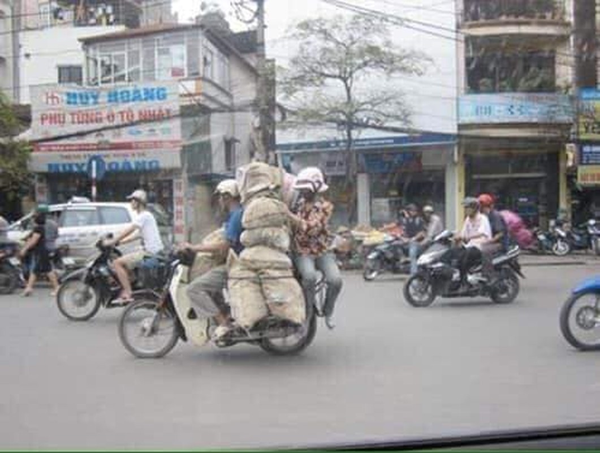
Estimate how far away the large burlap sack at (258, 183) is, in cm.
505.5
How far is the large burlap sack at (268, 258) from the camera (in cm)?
535.2
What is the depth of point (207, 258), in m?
5.684
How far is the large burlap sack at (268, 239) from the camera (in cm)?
535.2
